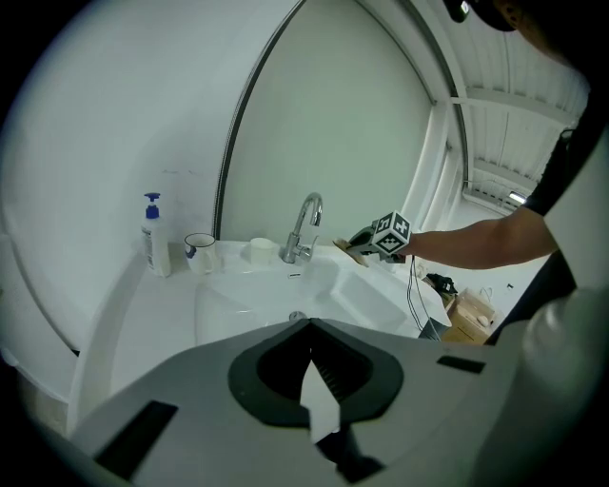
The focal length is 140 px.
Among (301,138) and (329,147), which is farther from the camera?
(329,147)

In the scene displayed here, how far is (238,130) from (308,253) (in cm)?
53.0

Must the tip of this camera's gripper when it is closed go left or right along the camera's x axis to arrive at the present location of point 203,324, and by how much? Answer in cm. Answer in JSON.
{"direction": "left", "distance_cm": 22.5}

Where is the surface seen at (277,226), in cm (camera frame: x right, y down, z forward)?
(-14.0, -8.7, 69.3)

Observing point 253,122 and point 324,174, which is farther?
point 324,174

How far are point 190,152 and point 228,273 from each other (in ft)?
1.145

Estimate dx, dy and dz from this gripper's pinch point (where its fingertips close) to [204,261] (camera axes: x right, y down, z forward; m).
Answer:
(-0.265, -0.012, 0.209)

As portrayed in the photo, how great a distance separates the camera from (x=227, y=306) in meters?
0.366

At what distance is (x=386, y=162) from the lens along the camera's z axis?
89.9 cm

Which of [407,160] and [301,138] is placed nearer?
[301,138]

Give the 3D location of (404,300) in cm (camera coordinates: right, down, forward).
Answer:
(40.9, 23.0, 50.5)

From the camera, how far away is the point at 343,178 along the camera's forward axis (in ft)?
2.524

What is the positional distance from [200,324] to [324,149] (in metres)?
0.813

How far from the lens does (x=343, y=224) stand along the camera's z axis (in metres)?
0.938

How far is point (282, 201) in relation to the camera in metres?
0.647

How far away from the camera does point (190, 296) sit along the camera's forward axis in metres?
0.269

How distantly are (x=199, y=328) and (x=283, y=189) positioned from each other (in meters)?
0.591

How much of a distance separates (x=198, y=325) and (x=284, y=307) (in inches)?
12.05

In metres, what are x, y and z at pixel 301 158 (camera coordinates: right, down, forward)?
(-0.022, -0.395, 0.599)

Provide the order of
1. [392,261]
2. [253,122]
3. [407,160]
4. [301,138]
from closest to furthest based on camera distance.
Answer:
[392,261] → [253,122] → [301,138] → [407,160]

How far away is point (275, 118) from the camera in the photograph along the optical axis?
1.522 feet

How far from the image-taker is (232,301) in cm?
38.7

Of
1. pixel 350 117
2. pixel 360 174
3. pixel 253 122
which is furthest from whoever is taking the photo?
pixel 360 174

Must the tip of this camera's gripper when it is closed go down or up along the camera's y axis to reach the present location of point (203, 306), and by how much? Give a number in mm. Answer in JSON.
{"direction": "down", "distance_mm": 92}

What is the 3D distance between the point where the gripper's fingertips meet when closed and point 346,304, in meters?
0.547

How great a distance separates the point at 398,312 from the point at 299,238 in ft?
1.510

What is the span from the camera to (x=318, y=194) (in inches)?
14.52
